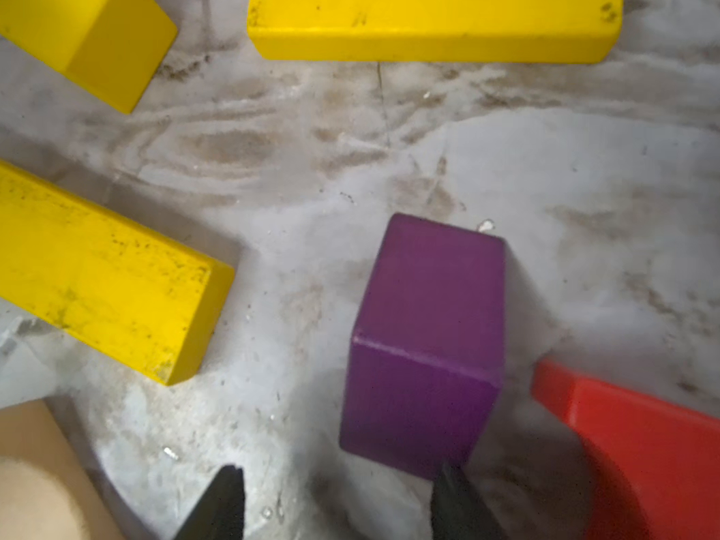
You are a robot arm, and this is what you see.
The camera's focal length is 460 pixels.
Edge to edge, the purple cube spans 29 millimetres.
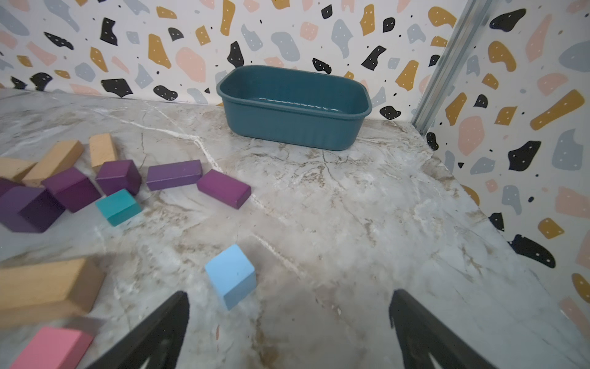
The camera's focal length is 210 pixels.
Edge to edge, the magenta-toned purple brick near (218, 185) spans 30 millimetres.
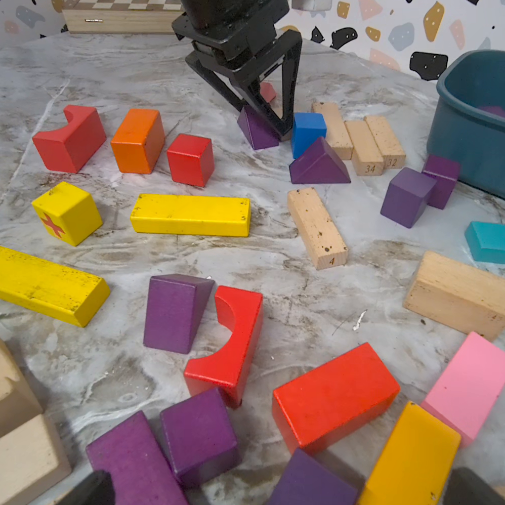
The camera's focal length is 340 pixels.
Edge to edge, the purple brick near (179, 294) spans 33 millimetres.
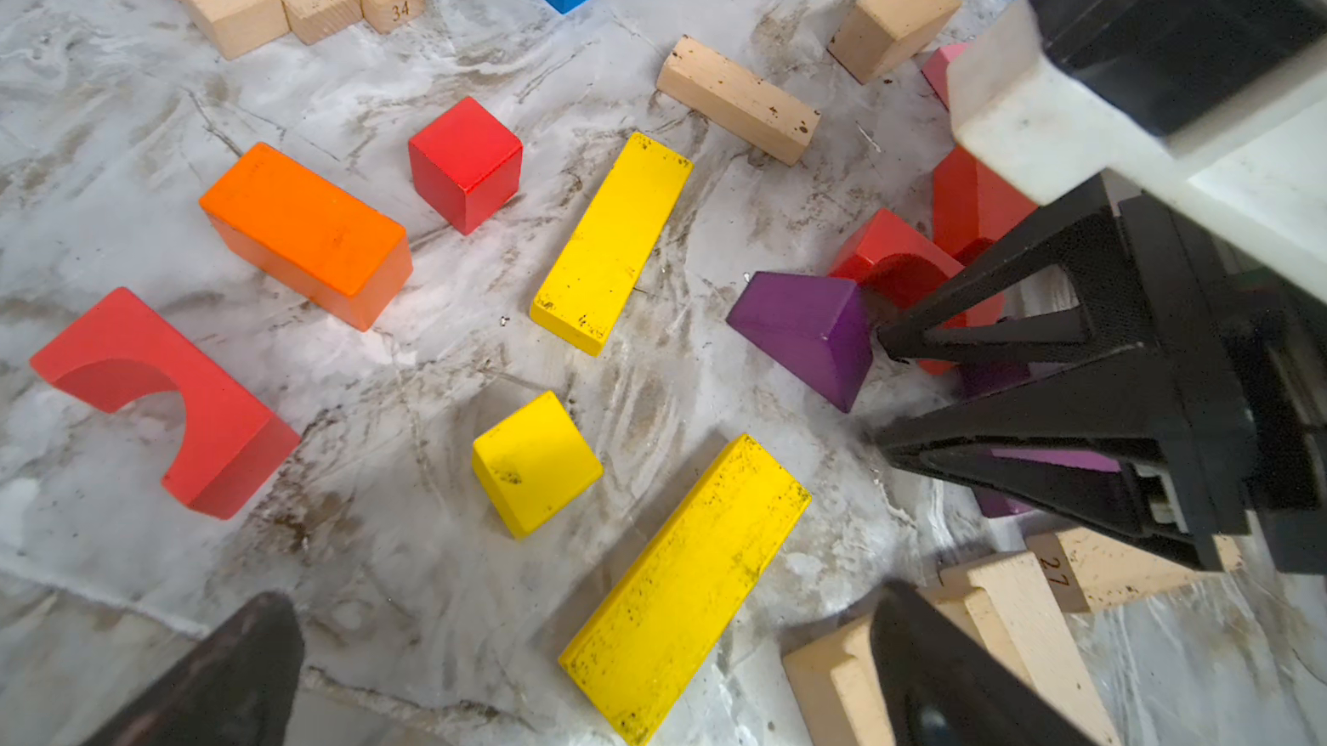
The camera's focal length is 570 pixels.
Edge to edge, the yellow bar near (632, 660) spans 31 millimetres.
